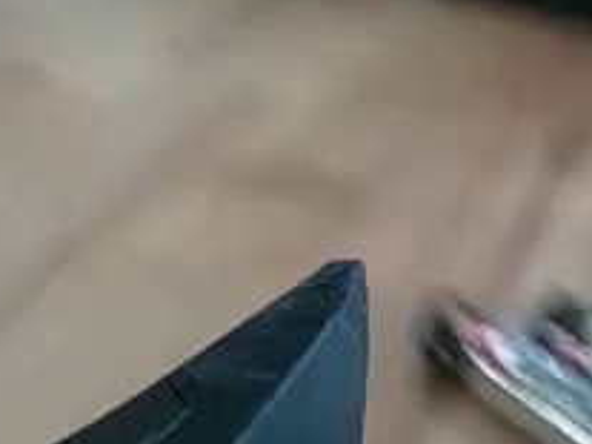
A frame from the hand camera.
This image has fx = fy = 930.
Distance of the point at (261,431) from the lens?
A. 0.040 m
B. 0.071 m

B

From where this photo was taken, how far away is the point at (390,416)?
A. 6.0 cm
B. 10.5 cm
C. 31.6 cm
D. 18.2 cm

D

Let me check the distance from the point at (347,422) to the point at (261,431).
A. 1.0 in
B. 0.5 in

A

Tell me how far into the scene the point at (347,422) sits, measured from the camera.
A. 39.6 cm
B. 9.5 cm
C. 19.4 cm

B

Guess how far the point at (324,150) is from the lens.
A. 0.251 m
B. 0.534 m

A

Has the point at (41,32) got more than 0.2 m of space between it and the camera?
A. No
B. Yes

B

